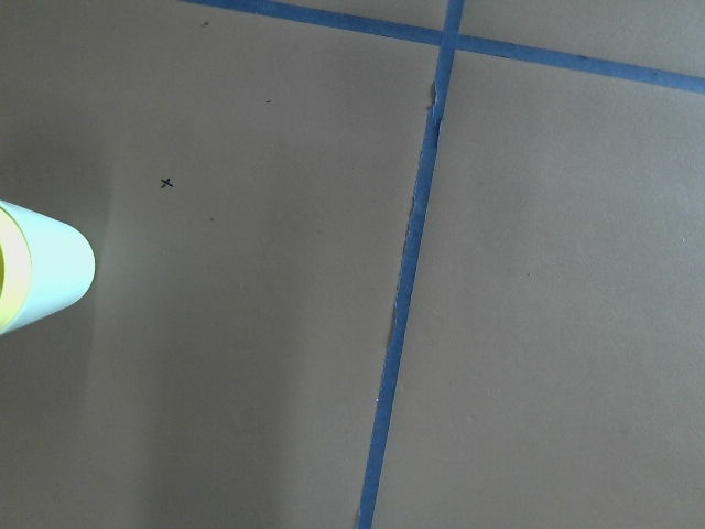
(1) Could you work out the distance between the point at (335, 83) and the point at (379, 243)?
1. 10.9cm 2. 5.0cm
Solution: 1
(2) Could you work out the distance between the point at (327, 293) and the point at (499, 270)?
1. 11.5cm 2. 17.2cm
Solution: 1
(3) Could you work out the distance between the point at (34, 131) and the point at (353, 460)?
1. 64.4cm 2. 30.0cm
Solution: 2
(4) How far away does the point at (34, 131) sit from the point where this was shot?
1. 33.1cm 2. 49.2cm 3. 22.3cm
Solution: 1
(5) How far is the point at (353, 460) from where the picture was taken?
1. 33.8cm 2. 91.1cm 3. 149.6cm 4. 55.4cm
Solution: 1
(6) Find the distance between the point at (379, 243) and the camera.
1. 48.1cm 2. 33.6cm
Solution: 2
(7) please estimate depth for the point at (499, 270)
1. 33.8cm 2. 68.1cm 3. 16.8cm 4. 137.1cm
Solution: 1
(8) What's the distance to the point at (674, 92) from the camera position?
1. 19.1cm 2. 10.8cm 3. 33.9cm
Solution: 3
